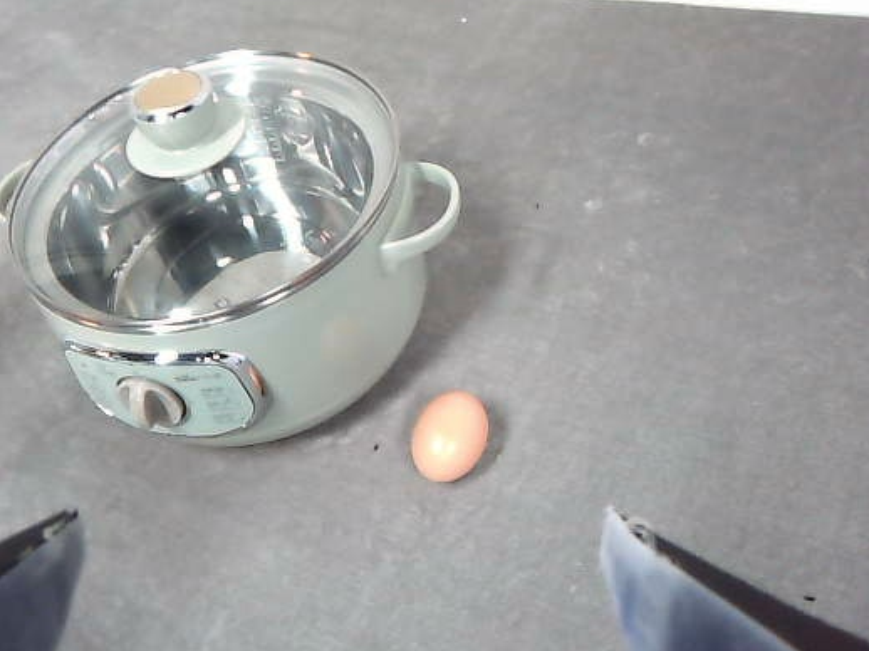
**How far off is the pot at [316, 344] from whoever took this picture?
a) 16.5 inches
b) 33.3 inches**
a

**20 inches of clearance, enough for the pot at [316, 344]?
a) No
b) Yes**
b

